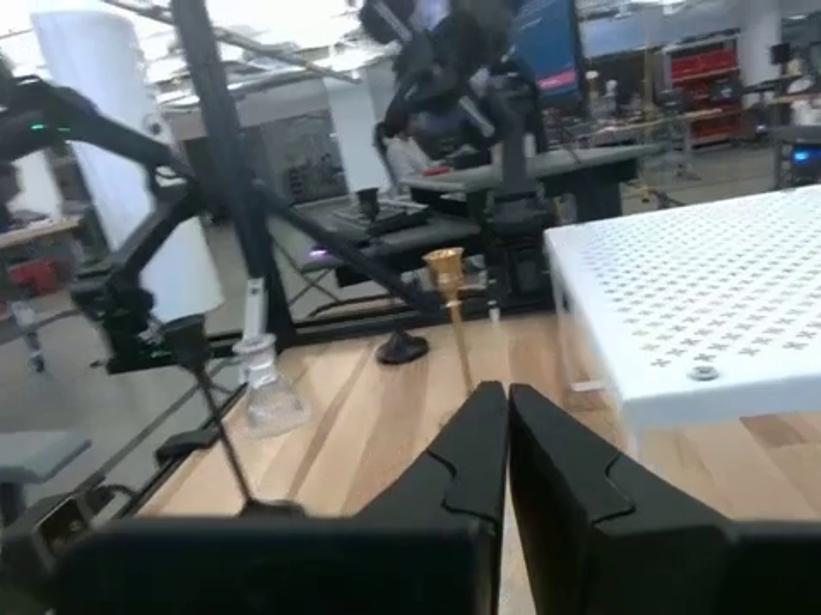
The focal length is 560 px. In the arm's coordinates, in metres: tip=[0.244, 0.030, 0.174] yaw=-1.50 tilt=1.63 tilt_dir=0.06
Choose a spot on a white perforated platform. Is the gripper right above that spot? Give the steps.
White perforated platform: pixel (796, 291)
Spot straight below the gripper: (539, 586)
Offset right in the picture ~ 0.141 m
Offset up in the picture ~ 0.146 m
Picture right, in the arm's axes = (cos(yaw), sin(yaw)) = (cos(-1.50), sin(-1.50)) = (0.071, -0.997)
Picture up, in the arm's axes = (-sin(yaw), cos(yaw)) = (0.997, 0.071)
Move = offset right * picture right + offset up * picture up = 0.141 * (0.071, -0.997) + 0.146 * (0.997, 0.071) = (0.156, -0.130) m
New position = tip + move = (0.244, 0.030) + (0.156, -0.130) = (0.400, -0.100) m
Length of the move = sqrt(0.156**2 + (-0.130)**2) = 0.203 m
Lined up (within 0.02 m)? 0.203 >= 0.02, so no
